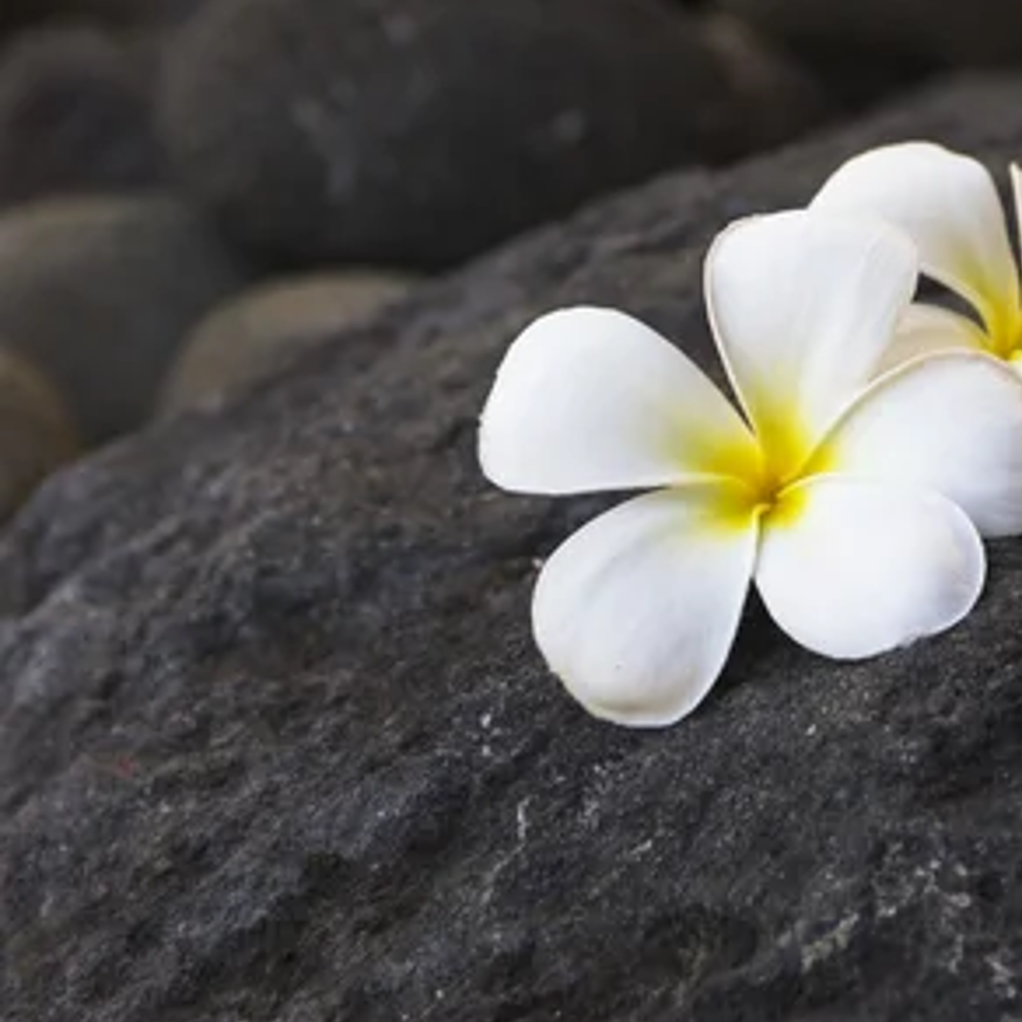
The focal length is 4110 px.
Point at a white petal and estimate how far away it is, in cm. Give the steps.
Pixel: (806, 320)
Edge pixels: (771, 470), (831, 218)
Span in the image = √((831 − 771)² + (470 − 218)²) = 259 px
Physical span ≈ 3.1 cm
Depth = focal length × physical span ÷ span in the image = 4110 × 3.1 ÷ 259 = 49.2 cm
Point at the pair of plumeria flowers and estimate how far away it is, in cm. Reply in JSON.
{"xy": [866, 411], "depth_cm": 49.6}
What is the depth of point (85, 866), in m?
0.52
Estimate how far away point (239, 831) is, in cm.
51.3
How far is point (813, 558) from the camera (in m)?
0.49
